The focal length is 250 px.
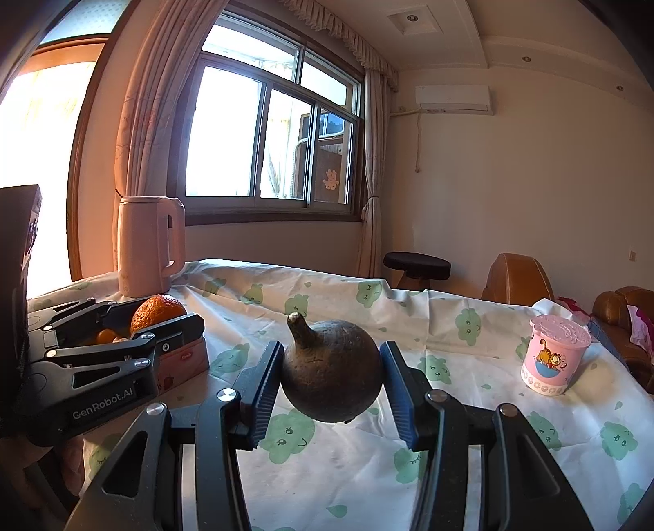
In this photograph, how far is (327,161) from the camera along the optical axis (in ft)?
6.76

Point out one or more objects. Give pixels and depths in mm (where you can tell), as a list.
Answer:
- cartoon cat [556,358]
- short thick stem [301,331]: 95 mm
- black round stool [417,266]: 1947 mm

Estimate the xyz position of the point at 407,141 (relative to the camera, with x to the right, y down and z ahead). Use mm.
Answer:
(824, -1477, 2270)

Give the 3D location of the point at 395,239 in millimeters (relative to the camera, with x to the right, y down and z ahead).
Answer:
(700, -447, 2590)

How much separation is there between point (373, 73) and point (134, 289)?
268.9 centimetres

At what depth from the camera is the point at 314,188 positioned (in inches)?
76.64

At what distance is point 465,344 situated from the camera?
0.33 m

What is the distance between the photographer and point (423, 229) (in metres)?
2.38

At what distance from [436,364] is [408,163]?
2.52 meters

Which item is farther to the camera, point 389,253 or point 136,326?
point 389,253

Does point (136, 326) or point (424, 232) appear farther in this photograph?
point (424, 232)

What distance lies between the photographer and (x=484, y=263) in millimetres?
2057

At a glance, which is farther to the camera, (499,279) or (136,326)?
(499,279)

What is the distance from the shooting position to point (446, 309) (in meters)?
0.38

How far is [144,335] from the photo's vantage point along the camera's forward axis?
107 mm

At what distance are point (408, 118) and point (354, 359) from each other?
287.6cm

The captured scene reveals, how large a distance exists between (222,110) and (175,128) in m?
0.39

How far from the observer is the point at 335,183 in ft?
7.29
